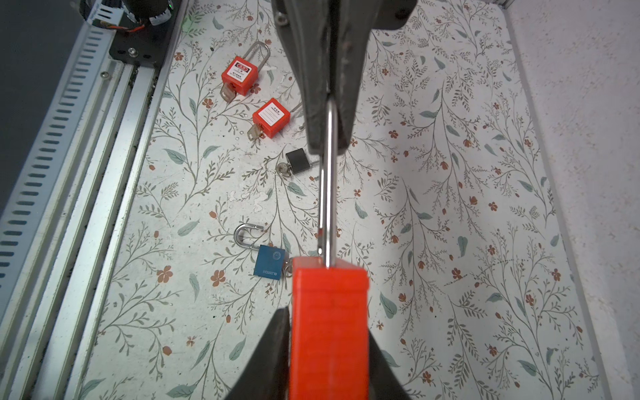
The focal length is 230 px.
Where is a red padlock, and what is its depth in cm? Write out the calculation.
Pixel: (241, 72)
Opposite edges: (232, 62), (255, 80)
Apparent span = √((255 − 232)² + (80 − 62)²) = 29 px
True span ≈ 4.4 cm
Depth = focal length × true span ÷ apparent span = 230 × 4.4 ÷ 29 = 34.9 cm
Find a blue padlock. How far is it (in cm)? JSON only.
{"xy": [272, 256], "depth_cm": 29.5}
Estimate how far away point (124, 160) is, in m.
0.31
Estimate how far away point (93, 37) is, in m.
0.34
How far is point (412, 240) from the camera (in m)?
0.35
